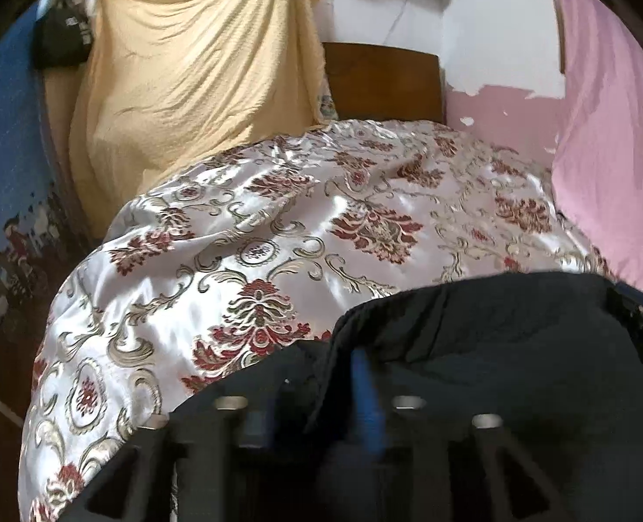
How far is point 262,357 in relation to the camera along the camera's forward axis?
0.229 metres

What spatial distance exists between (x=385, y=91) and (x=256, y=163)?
103.3 centimetres

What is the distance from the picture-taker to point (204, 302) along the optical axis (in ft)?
0.937

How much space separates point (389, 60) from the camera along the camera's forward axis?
1133mm

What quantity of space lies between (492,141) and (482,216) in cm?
92.6

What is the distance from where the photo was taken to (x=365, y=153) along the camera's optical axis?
2.731ft

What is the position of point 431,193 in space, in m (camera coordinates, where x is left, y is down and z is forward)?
(-0.235, -0.149, 0.529)

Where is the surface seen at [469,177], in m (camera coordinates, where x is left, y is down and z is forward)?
(-0.404, -0.236, 0.635)

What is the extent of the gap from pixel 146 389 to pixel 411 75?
167.7 centimetres

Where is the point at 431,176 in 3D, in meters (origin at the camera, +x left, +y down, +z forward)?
(-0.272, -0.215, 0.607)

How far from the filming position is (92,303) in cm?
25.1

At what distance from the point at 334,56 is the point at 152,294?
139.1 centimetres

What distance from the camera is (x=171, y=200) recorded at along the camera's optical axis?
16.79 inches

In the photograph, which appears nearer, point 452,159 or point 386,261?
point 386,261

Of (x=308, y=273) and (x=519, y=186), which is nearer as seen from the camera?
(x=308, y=273)

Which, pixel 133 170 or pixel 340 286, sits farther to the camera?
pixel 133 170

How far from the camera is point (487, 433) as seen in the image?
0.186ft

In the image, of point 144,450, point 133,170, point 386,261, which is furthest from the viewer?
point 133,170

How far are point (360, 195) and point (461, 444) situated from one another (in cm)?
49.5

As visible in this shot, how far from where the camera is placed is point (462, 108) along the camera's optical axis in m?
1.199

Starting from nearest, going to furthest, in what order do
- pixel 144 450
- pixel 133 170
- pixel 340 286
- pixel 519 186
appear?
pixel 144 450, pixel 340 286, pixel 519 186, pixel 133 170

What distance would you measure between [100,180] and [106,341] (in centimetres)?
88.7

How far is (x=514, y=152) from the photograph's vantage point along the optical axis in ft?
2.664
